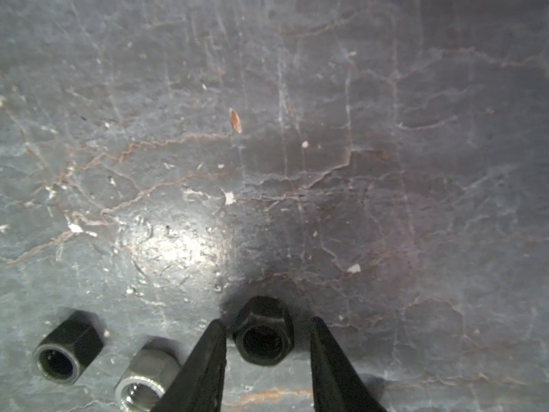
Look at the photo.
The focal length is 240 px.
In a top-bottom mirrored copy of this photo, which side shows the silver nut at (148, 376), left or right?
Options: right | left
left

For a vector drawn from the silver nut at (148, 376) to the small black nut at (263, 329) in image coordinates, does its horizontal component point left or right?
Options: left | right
right

